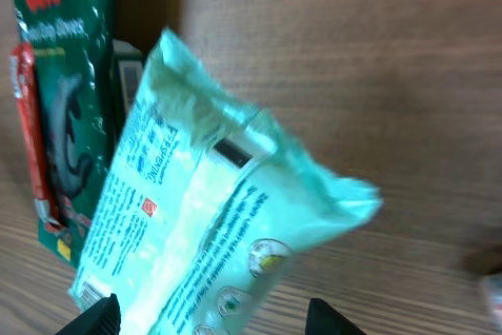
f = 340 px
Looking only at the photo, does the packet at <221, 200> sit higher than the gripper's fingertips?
yes
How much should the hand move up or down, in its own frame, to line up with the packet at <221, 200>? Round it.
3 cm up
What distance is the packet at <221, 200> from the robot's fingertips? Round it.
approx. 3 cm
